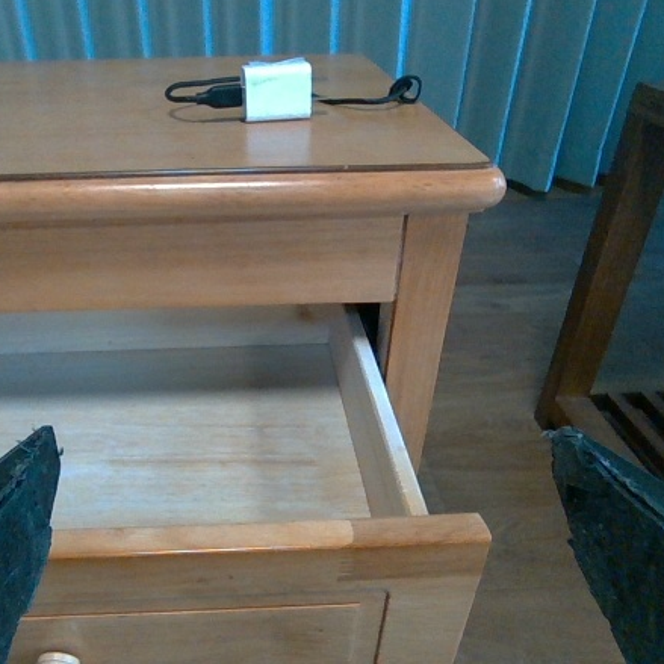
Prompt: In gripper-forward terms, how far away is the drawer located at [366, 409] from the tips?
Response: 21.9 cm

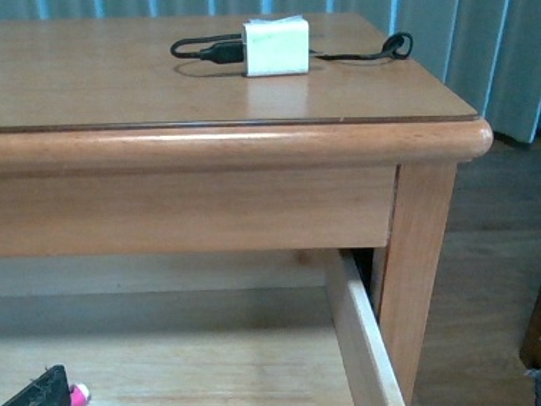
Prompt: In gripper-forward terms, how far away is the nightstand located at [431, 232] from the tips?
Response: 26.3 cm

